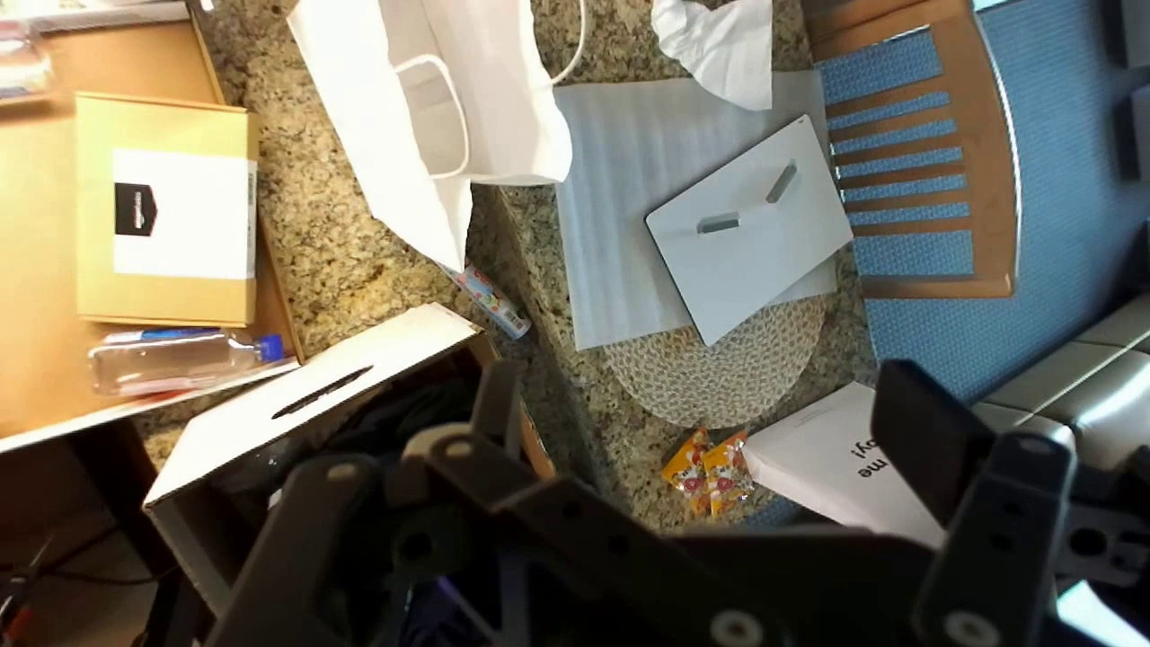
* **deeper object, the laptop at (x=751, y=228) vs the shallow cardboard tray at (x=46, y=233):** laptop
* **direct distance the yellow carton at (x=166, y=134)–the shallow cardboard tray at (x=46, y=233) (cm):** 16.1
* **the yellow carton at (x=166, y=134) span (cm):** 23.6
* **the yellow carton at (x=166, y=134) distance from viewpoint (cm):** 68.9
